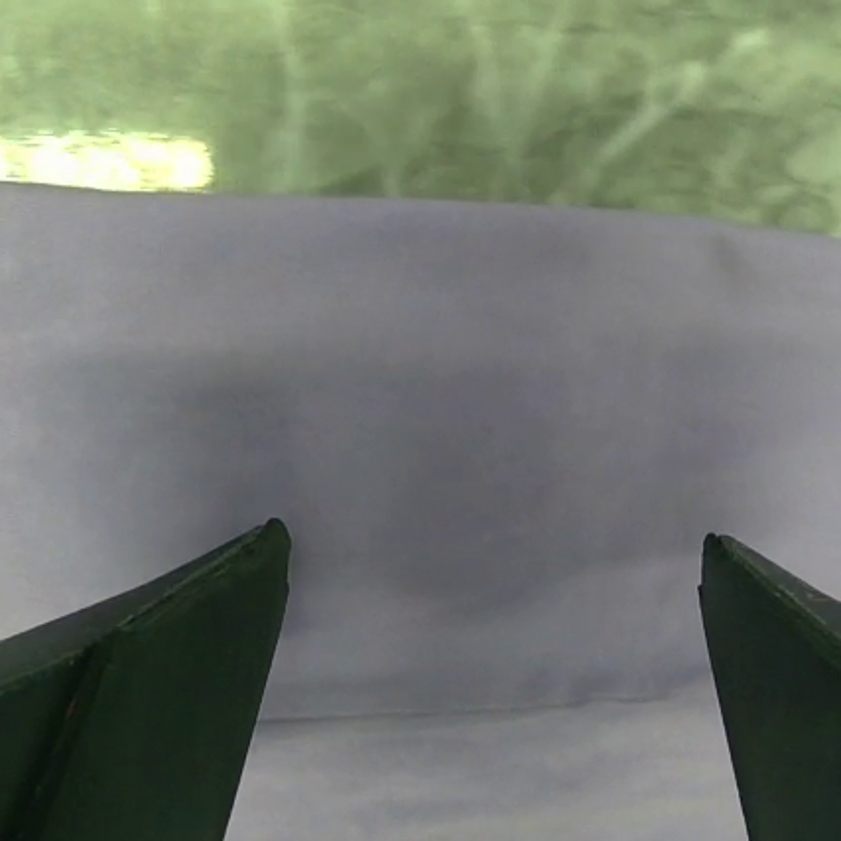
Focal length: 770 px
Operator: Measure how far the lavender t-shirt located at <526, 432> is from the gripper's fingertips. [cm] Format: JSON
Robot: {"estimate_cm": 2.8}
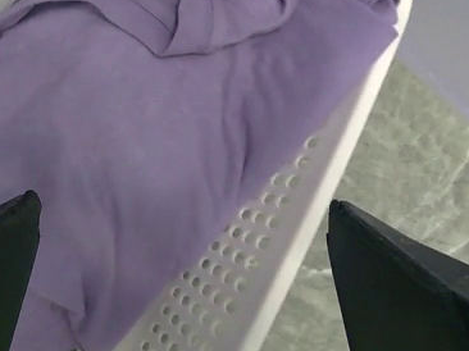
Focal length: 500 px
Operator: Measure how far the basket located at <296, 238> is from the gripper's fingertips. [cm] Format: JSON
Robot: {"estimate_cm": 10.2}
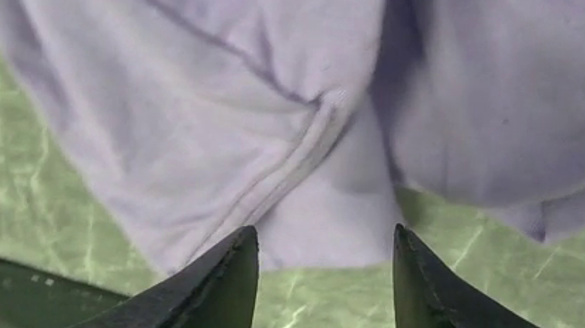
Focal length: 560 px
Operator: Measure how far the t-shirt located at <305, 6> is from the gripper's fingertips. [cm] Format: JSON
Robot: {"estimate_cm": 6.1}
